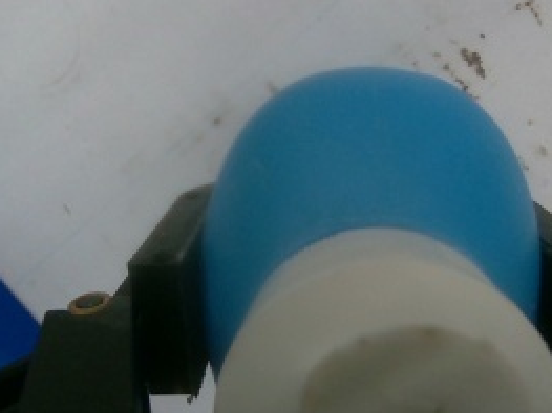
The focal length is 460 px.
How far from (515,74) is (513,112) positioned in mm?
17

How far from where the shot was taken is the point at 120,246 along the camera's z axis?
24.5 centimetres

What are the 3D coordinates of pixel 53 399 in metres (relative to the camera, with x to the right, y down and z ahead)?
(-0.027, 0.024, 0.057)

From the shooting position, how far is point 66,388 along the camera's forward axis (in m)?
0.06

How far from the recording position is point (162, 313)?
77mm

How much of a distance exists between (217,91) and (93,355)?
0.18m

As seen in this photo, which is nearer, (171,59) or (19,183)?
(171,59)

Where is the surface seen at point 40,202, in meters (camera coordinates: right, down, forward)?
(-0.123, -0.002, 0.246)

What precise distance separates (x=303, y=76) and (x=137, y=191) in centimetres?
10.3

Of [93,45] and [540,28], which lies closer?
[540,28]

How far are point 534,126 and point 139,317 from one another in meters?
0.20

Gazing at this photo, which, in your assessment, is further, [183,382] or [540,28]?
[540,28]

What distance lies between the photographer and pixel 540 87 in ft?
0.66

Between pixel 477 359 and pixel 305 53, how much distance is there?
0.611ft

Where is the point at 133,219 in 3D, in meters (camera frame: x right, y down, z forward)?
(-0.074, 0.006, 0.241)

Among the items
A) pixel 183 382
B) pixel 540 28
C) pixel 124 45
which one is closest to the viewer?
pixel 183 382

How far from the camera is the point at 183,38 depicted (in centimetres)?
21.9

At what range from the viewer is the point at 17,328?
0.25 meters

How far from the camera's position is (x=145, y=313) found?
0.08 m

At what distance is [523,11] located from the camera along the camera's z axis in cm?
19.7

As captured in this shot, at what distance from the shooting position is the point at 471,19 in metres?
0.20

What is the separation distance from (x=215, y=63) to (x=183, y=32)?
2.1 cm

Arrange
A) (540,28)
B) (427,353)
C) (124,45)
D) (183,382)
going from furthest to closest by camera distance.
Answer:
(124,45)
(540,28)
(183,382)
(427,353)
